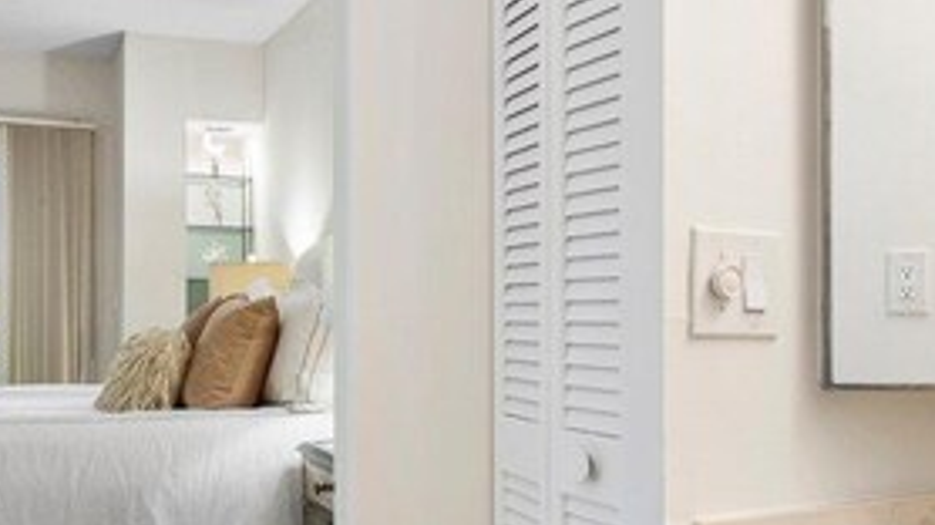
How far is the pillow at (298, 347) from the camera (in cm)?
348.4
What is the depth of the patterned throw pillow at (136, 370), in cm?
348.0
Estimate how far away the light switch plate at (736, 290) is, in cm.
126.2
